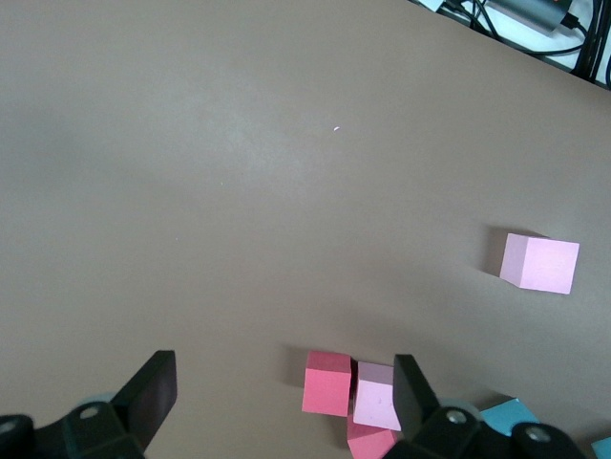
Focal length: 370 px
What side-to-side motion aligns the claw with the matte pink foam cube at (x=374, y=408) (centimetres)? right: 9.6
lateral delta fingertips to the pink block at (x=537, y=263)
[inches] right: 11.3
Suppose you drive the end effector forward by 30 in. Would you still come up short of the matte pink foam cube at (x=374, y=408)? No
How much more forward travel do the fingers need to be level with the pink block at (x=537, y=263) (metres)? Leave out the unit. 0.282
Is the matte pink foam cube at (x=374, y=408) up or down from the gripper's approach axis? down
